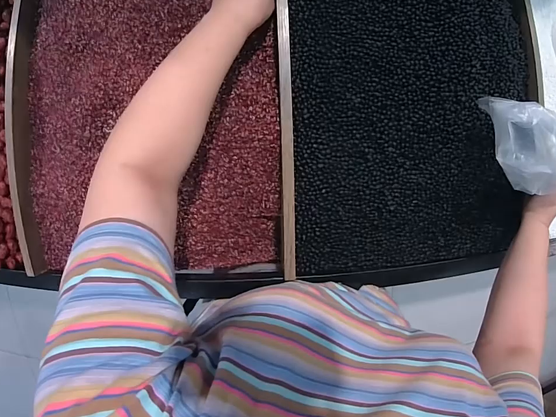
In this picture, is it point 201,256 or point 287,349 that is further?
point 201,256

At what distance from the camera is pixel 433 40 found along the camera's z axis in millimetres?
399

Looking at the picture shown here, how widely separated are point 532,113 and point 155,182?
1.367ft

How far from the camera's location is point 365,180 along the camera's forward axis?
48.0 centimetres

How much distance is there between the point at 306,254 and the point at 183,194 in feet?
0.62

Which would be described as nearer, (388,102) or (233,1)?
(233,1)

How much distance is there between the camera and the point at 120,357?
0.609ft

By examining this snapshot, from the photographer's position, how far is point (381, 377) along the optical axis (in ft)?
0.81

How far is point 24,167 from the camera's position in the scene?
430 millimetres

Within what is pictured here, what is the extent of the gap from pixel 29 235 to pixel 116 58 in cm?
29.4

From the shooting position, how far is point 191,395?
190mm

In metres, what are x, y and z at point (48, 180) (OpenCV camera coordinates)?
(-0.328, -0.032, 0.435)

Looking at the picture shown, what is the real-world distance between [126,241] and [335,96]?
327 millimetres

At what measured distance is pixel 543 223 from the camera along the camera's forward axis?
0.42 meters

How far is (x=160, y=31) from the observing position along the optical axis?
0.42 metres

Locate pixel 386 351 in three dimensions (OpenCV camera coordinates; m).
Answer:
(0.095, 0.128, 0.288)

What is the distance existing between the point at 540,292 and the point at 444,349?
0.20 metres

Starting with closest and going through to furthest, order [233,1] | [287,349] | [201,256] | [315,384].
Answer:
[315,384] < [287,349] < [233,1] < [201,256]

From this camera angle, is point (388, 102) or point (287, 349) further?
point (388, 102)

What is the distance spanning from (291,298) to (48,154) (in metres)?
0.41

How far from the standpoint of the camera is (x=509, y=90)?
423 millimetres

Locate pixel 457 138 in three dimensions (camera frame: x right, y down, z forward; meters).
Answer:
(0.246, -0.090, 0.438)

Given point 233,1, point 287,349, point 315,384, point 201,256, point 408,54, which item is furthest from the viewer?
point 201,256
